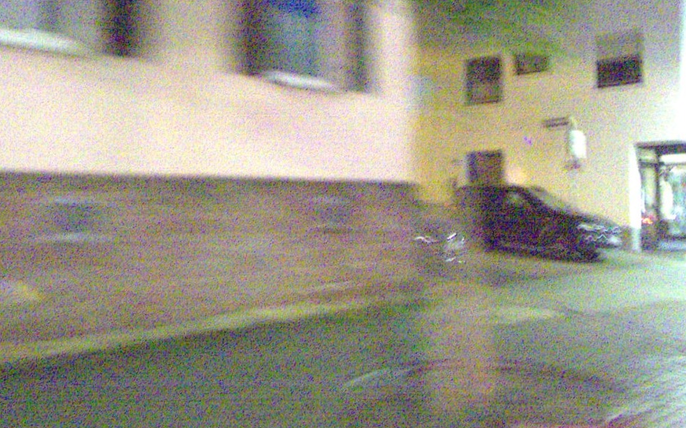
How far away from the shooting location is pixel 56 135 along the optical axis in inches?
255

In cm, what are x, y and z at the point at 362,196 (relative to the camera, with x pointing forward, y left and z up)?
(942, -24, 21)

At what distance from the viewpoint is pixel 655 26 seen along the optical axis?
1901 centimetres

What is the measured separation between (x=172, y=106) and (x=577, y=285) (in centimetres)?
752

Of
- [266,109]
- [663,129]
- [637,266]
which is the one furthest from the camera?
[663,129]

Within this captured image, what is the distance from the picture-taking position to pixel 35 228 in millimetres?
6210

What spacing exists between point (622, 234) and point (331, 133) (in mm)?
9990

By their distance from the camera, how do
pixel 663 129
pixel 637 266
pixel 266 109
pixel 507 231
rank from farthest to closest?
1. pixel 663 129
2. pixel 507 231
3. pixel 637 266
4. pixel 266 109

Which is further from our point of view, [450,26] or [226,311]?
[226,311]

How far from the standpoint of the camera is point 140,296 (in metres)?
7.03

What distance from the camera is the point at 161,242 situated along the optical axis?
7182 millimetres

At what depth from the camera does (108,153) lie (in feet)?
22.5

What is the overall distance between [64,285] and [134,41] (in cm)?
234

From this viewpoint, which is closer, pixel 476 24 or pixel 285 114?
pixel 476 24

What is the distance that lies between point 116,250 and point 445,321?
12.7 ft

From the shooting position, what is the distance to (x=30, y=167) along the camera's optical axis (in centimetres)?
627

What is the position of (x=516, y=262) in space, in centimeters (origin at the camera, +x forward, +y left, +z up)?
(1514, -342, -92)

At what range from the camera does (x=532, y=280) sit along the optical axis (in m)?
12.7

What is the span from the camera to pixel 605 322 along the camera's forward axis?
9.14 m

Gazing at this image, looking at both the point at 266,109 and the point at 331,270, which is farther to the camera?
the point at 331,270

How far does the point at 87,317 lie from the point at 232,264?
175 cm

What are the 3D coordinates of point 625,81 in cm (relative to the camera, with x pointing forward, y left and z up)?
(1955, -713, 327)

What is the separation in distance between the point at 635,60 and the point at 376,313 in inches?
529
